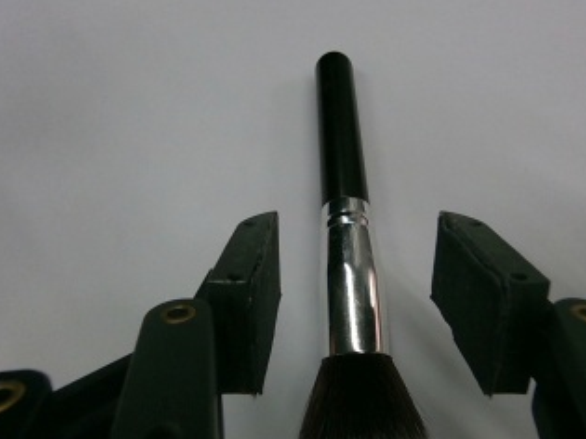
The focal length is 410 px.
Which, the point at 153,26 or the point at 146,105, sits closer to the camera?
the point at 146,105

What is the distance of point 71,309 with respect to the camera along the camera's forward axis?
142 mm

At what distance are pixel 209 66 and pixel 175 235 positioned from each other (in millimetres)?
92

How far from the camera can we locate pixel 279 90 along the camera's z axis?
186mm

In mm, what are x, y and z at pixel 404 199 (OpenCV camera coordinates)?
(43, -7, 152)

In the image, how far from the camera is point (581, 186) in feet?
0.48

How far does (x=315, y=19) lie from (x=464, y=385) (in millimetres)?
184

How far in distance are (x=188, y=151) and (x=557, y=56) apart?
0.18 m

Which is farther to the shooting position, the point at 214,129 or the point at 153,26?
the point at 153,26

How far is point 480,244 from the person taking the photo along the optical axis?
0.257 feet

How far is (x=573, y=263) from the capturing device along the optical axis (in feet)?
0.44

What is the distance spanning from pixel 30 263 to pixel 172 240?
0.05m

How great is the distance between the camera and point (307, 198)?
6.13 inches

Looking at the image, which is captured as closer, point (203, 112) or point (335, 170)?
point (335, 170)

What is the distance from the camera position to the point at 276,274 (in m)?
0.10

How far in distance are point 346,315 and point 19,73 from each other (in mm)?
200

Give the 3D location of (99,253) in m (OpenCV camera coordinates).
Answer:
(-0.070, 0.012, 0.152)

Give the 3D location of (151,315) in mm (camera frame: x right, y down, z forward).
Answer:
(-23, 16, 69)

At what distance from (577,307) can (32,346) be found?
0.501 ft

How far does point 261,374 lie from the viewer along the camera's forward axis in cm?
8.0

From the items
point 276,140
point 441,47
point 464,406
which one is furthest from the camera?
point 441,47

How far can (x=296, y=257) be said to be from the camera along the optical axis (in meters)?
0.14

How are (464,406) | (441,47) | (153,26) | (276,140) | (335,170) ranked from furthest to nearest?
(153,26) > (441,47) > (276,140) > (335,170) > (464,406)
